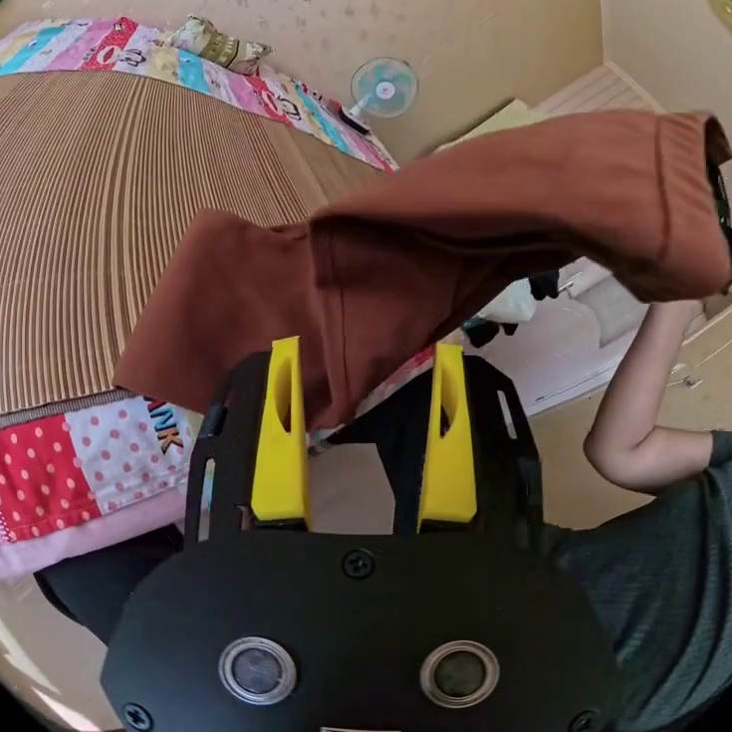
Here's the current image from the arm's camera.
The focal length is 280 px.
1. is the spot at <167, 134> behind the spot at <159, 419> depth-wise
yes
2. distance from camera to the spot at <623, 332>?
The spot at <623, 332> appears at a camera distance of 226.0 cm.
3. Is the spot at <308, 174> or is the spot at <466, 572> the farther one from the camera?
Depth comparison of the spot at <308, 174> and the spot at <466, 572>: the farther is the spot at <308, 174>.
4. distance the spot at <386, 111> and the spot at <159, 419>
Measured point to point, the spot at <386, 111> and the spot at <159, 419> are 211.9 cm apart.
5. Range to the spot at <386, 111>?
The camera sees the spot at <386, 111> at a depth of 139.3 cm.
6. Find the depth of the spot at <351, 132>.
The distance from the camera to the spot at <351, 132> is 134.9 cm.
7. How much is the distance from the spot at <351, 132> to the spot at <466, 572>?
The straight-line distance between the spot at <351, 132> and the spot at <466, 572> is 195.7 cm.
